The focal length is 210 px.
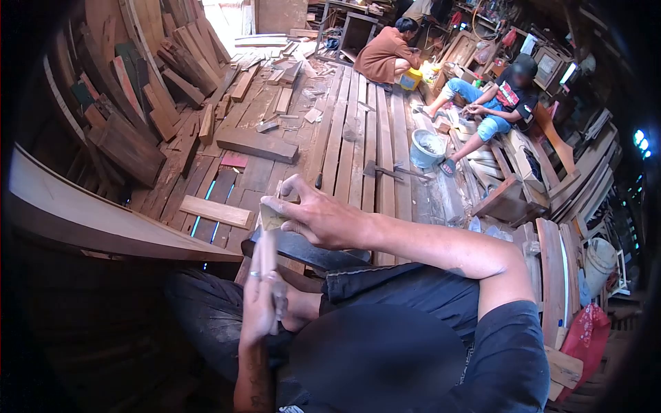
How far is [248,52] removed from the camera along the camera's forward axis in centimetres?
187.5

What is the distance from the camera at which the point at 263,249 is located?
338 millimetres

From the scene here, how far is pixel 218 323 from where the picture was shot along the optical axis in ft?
1.192

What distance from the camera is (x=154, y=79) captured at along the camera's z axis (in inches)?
36.04

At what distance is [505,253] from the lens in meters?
0.220

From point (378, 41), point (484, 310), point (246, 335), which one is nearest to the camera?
point (484, 310)

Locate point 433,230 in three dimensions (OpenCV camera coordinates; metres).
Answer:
(0.139, 0.037, 0.275)

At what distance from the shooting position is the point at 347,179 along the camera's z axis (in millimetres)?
1176

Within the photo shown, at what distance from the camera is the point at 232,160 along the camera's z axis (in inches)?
48.93

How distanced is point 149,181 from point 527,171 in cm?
252.7

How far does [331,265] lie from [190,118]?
5.424 feet

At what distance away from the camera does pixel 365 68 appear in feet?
5.588

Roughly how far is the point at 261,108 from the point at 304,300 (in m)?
1.516

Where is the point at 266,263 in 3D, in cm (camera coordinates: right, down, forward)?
(-11.6, 9.9, 33.6)

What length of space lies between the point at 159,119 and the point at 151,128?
0.099m

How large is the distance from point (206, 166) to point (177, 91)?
96.7cm

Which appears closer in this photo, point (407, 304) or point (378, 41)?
point (407, 304)

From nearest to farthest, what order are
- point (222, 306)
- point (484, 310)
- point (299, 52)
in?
1. point (484, 310)
2. point (222, 306)
3. point (299, 52)

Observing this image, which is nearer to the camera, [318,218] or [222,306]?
[318,218]

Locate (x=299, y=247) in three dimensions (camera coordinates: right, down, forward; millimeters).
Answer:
(-75, 91, 436)

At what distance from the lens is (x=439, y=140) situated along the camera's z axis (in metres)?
1.429

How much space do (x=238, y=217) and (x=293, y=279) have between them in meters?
0.596

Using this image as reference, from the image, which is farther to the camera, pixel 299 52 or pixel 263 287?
pixel 299 52
